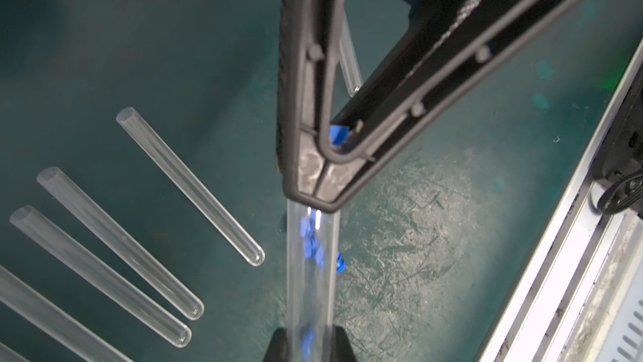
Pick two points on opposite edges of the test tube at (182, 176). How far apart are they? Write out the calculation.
Actual span ~ 15.6 cm
Edges: (121, 110), (261, 263)
Apparent span = sqrt((261 - 121)**2 + (263 - 110)**2) = 207 px
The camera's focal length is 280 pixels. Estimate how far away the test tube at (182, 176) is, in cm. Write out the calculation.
Depth = focal length * actual span / apparent span = 280 * 15.6 / 207 = 21.1 cm
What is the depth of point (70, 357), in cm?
19.9
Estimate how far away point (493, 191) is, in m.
0.241
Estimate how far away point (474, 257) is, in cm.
23.6
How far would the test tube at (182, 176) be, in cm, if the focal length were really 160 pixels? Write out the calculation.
Depth = focal length * actual span / apparent span = 160 * 15.6 / 207 = 12.1 cm
